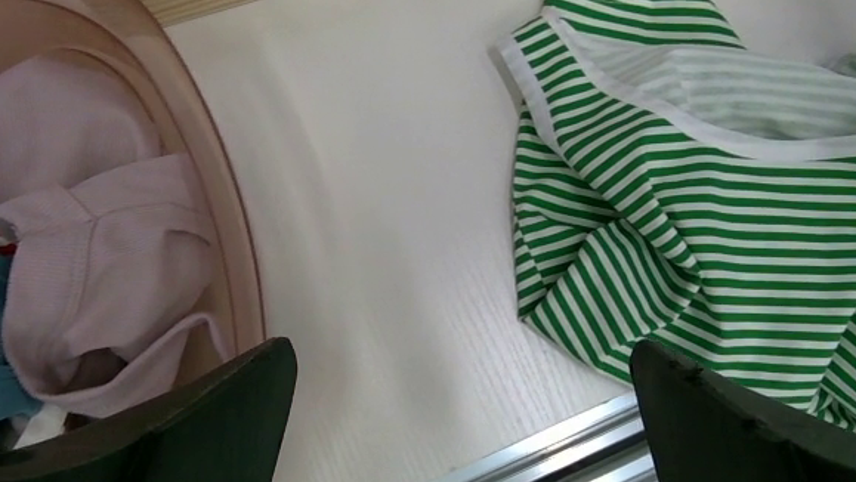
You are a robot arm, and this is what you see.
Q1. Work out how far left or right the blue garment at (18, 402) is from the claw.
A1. 7.1 in left

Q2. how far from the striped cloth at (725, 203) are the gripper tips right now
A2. 9.4 in

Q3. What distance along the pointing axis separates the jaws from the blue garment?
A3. 1.1 in

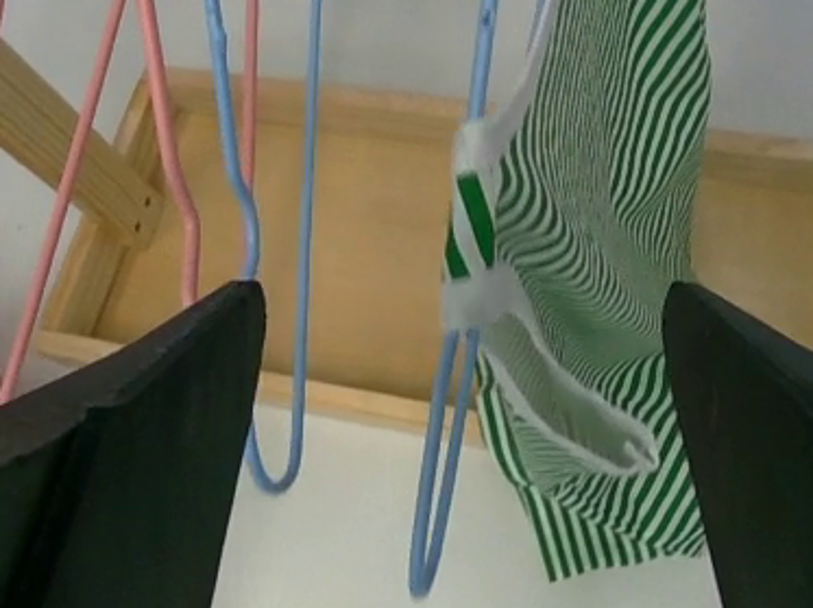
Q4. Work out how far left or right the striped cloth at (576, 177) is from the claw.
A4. 1.4 in right

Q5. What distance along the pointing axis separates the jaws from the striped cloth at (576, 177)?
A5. 3.8 in

